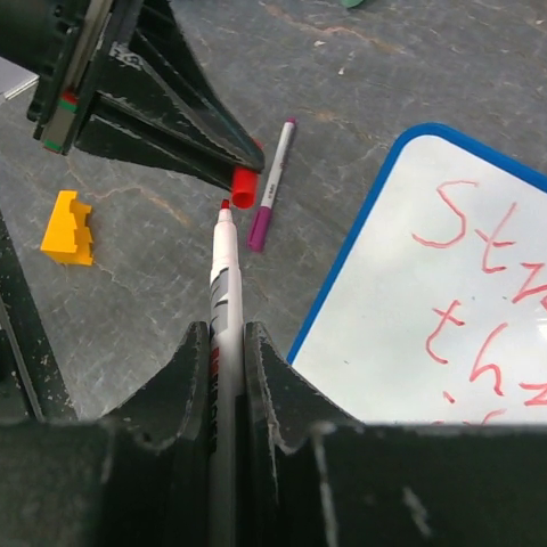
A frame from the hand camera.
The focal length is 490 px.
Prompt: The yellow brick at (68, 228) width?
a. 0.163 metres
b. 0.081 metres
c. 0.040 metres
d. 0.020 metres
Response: c

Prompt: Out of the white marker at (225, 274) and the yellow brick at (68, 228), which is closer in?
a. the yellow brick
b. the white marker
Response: b

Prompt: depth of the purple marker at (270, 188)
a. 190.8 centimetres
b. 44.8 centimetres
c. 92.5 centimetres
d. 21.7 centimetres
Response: b

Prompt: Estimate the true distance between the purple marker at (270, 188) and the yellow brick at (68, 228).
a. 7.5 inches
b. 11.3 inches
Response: a

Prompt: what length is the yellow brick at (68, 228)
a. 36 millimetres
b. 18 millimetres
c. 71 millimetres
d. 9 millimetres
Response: c

